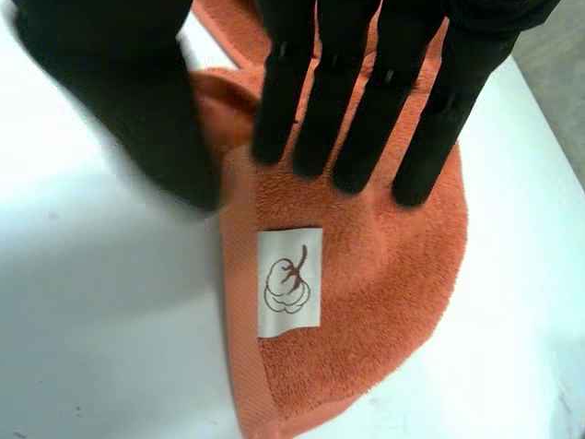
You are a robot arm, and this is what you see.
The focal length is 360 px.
Tell me if pixel (341, 289) is nearer to the camera than 10 centimetres. (yes/no)
Answer:
no
30 centimetres — is pixel (169, 368) closer than that to the camera? (yes/no)
Answer:
yes
What's the camera depth reading for pixel (54, 164)?
Answer:
approximately 15.5 centimetres
Pixel (341, 289) is how far from pixel (54, 164)?
Answer:
approximately 14.7 centimetres
Please report the distance between the lens and pixel (297, 373).
Answer:
approximately 17.4 centimetres
I need to know: is pixel (189, 323) over 9.8 centimetres from the camera? (yes/no)
Answer:
yes
